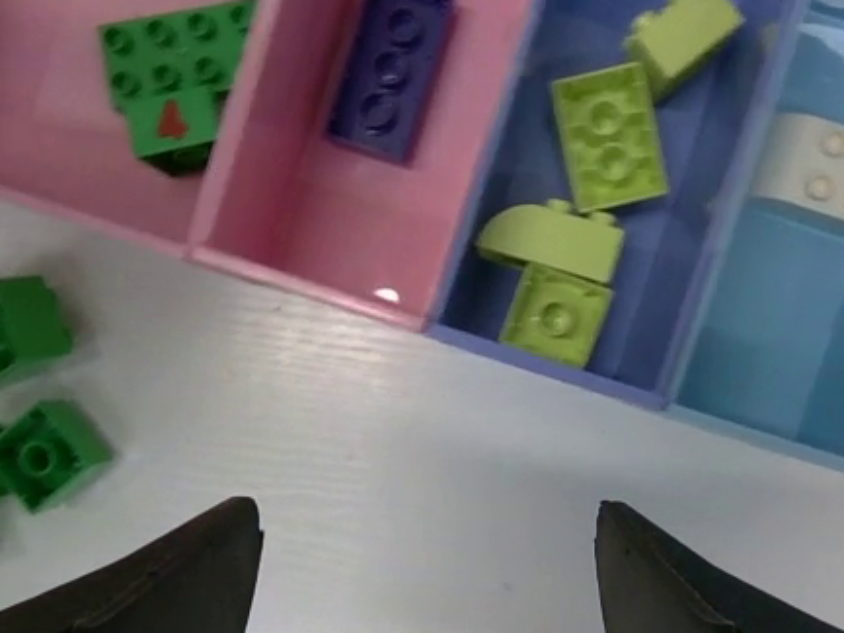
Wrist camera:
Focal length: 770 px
Operator: To swap the places of the purple brick seen at [408, 16] and the green brick seen at [607, 123], which way in the image must the green brick seen at [607, 123] move, right or left?
Robot: left
Operator: Which answer, right or left, is the true side of the gripper where the green brick seen at [607, 123] sits in the camera view?
Robot: right
Operator: Compared with the purple brick seen at [408, 16], does the green brick seen at [607, 123] have more room between it and the photo's top edge?
Robot: yes
